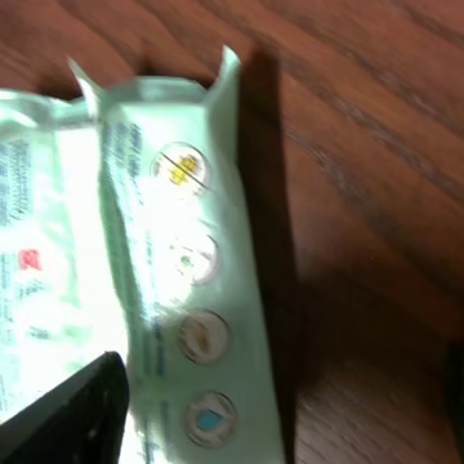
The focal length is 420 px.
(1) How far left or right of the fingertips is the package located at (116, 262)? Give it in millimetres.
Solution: Left by 36 mm.
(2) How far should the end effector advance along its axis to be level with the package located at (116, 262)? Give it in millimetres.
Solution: Approximately 12 mm.
